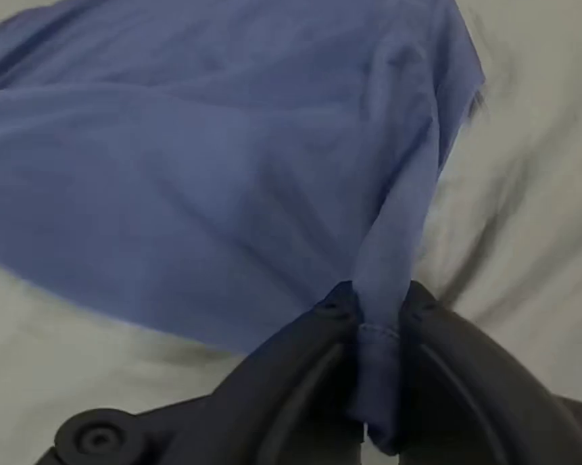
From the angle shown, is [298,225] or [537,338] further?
[298,225]

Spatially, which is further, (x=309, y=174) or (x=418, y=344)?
(x=309, y=174)

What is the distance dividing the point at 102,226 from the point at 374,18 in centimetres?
20.4

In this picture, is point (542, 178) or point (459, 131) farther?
point (459, 131)

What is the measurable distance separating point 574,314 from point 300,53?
7.97 inches

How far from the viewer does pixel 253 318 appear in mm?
169

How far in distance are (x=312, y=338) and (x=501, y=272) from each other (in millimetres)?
103

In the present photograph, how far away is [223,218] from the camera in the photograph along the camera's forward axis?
7.34 inches

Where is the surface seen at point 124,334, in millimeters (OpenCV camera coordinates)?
(-84, 54, 183)

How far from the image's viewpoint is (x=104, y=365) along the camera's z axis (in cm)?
17.9

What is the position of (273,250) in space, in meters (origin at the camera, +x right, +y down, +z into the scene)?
(-0.008, 0.008, 0.176)

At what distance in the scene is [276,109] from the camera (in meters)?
0.201

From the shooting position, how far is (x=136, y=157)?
212 mm

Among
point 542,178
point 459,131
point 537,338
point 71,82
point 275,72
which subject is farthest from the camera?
point 71,82

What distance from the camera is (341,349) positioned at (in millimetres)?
88

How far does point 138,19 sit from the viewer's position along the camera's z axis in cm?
27.5

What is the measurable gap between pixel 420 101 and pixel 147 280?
0.540 feet

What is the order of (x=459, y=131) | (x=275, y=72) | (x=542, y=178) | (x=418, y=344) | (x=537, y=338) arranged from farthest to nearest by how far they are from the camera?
(x=275, y=72) → (x=459, y=131) → (x=542, y=178) → (x=537, y=338) → (x=418, y=344)

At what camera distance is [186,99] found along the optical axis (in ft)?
0.718

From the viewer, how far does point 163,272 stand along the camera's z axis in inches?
7.30

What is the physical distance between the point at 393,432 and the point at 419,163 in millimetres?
118

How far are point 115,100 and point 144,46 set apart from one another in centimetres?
5.7

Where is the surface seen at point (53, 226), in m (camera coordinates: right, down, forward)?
(-0.144, 0.005, 0.211)
